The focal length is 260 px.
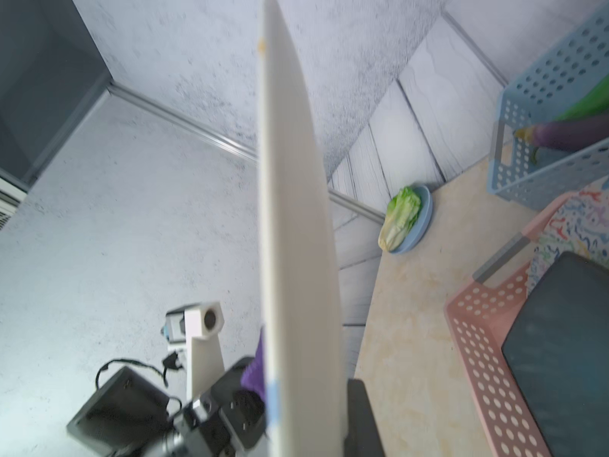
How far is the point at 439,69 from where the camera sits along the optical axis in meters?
0.458

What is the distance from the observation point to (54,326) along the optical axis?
575mm

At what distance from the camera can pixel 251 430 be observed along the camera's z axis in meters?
0.224

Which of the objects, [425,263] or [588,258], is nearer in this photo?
[588,258]

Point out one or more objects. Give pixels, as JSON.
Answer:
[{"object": "plate", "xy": [294, 197]}]

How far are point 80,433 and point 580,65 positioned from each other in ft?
2.289

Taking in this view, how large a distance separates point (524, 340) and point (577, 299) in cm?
8.8

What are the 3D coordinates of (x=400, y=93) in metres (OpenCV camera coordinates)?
(0.201, -0.258, 0.526)

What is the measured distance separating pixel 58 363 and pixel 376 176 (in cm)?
84.3

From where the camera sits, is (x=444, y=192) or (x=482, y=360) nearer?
(x=482, y=360)

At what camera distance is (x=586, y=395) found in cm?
20.7

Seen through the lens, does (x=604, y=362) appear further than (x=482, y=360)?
No

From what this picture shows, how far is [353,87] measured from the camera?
55.8 centimetres

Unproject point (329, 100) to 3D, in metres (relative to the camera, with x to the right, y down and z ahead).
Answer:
(0.061, -0.272, 0.599)

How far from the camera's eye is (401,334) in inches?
21.99

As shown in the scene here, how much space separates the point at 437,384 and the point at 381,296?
11.71 inches

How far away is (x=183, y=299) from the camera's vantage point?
658 mm

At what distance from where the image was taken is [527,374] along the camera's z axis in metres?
0.276
